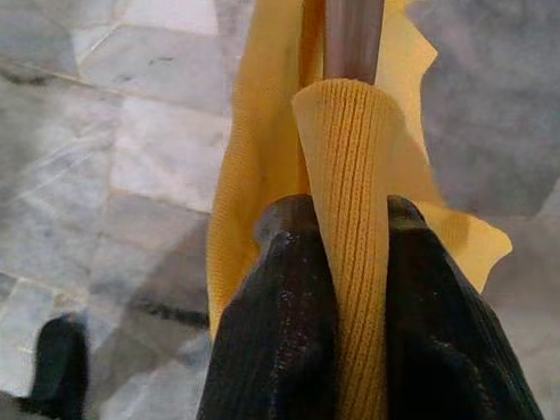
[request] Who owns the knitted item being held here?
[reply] The photo can't tell me that.
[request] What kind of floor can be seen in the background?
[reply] The floor is made of pale grey and white stone-like tiles with a marbled look.
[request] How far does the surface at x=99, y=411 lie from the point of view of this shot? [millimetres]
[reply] Depth: 645mm.
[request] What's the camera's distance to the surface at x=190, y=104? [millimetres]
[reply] Estimated at 717mm.
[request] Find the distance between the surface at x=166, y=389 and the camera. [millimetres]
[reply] Around 648mm.
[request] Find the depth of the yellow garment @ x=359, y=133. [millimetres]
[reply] 72mm, roughly.
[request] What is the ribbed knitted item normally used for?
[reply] Wearing as clothing.
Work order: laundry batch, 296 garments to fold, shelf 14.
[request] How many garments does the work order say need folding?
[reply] The work order lists 296 garments to fold.
